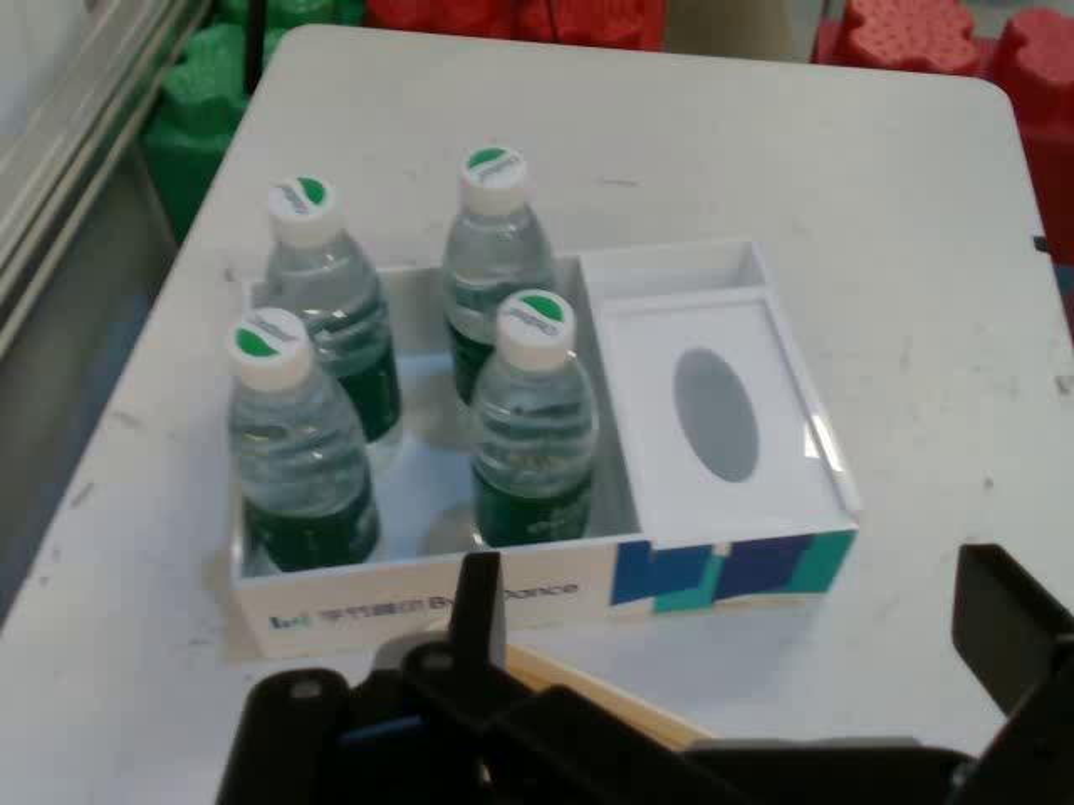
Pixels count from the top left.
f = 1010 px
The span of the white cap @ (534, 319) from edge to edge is 3.1 cm.
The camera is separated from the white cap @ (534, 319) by 41.2 cm.
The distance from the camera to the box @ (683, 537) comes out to 48.2 cm.
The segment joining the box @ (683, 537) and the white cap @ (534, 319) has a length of 14.0 cm.
